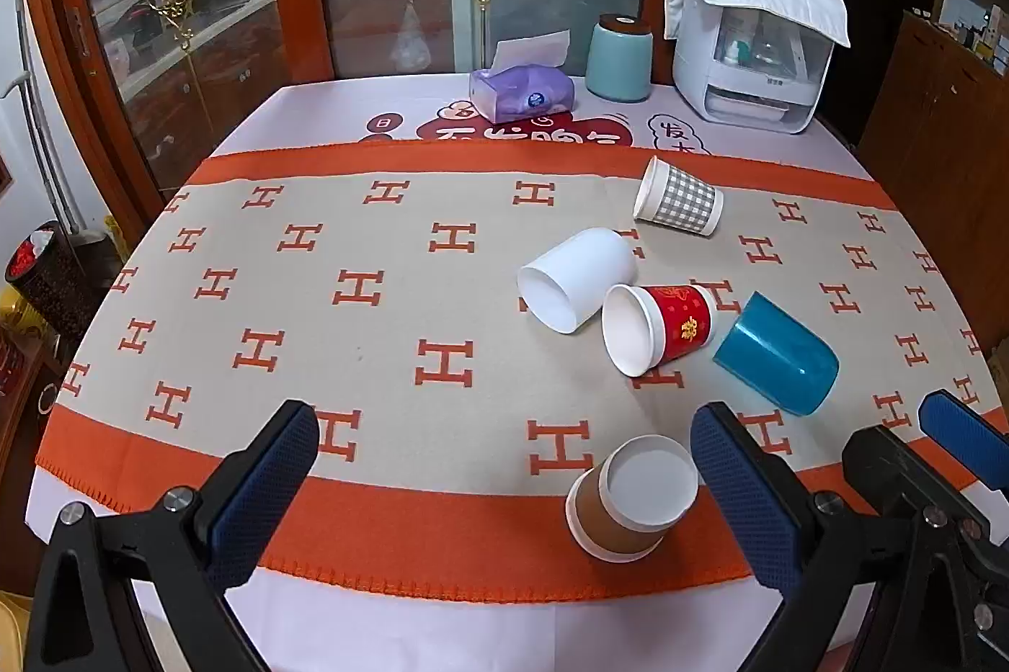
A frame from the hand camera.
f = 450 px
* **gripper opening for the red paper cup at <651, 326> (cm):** 5.9
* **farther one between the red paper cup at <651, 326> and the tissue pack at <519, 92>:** tissue pack
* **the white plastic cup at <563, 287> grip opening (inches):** 2.4
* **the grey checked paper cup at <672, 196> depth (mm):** 419
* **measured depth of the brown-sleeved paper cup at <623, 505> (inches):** 7.9
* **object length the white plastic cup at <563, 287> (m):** 0.102
